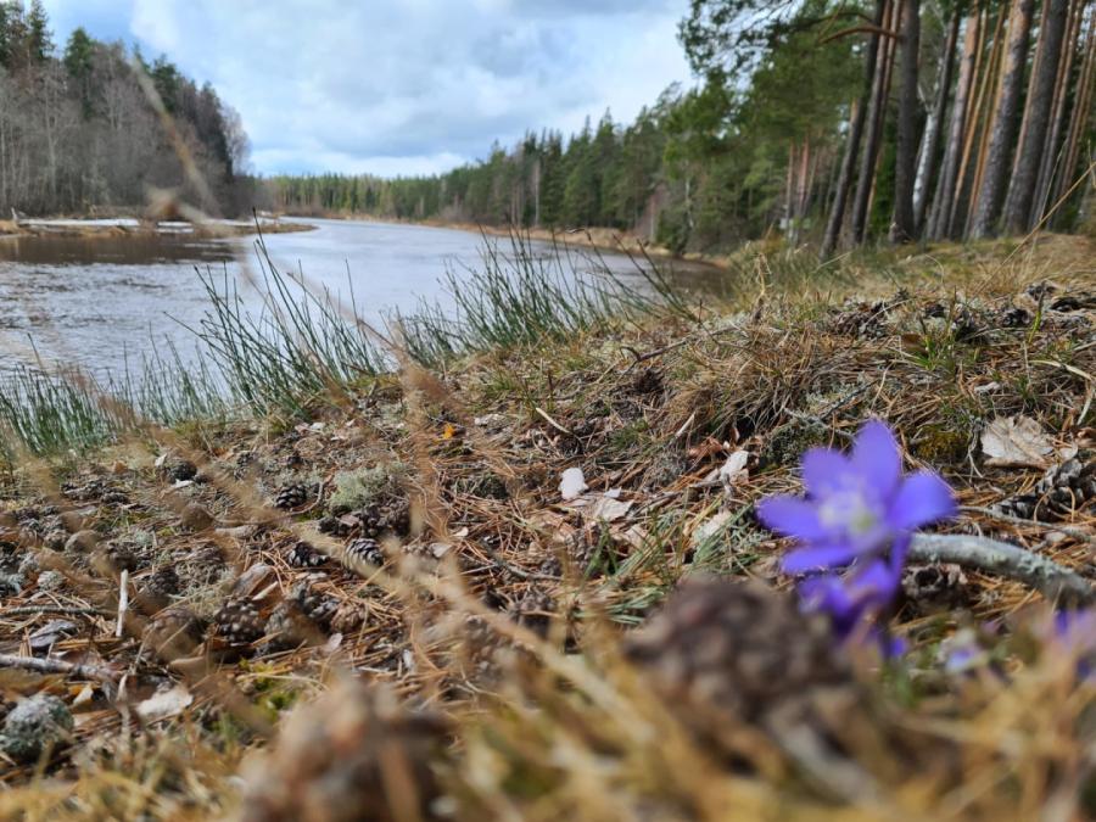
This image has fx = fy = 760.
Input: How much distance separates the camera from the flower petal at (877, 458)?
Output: Its depth is about 11.6 cm.
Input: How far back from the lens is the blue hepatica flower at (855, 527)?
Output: Roughly 11.4 cm.
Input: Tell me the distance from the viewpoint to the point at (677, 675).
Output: I'd estimate 10.0 cm.
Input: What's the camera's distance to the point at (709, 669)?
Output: It's 10.0 cm away.
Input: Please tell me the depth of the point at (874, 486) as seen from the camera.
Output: Estimated at 11.5 cm.
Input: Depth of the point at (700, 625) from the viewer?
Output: Roughly 10.2 cm from the viewpoint.
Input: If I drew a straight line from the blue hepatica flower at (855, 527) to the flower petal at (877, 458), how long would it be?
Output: About 1.1 cm.
